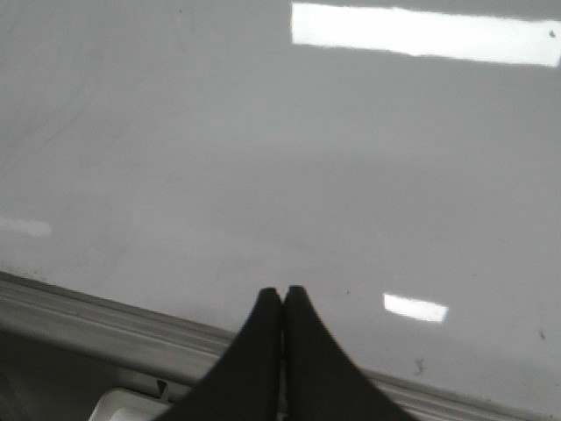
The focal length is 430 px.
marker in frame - No
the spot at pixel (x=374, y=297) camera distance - 15 cm
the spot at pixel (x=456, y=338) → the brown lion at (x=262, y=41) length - No brown lion visible
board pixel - (x=263, y=157)
